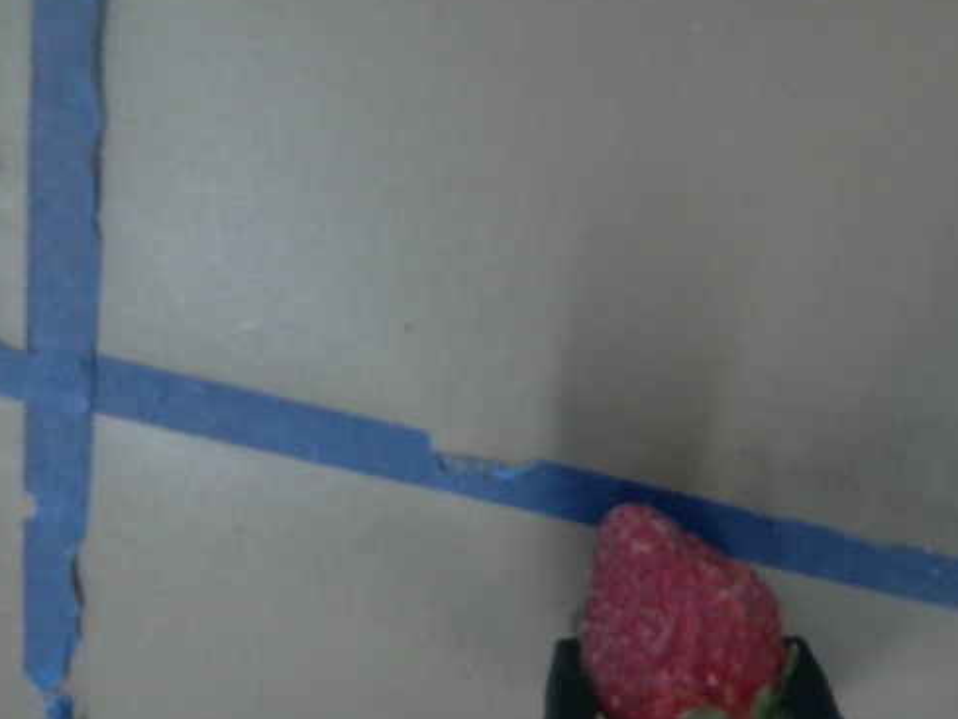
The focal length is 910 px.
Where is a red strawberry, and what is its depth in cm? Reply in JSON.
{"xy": [684, 649], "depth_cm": 12.4}
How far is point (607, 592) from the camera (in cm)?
13.4
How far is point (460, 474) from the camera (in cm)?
14.0
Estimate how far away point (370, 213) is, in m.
0.122
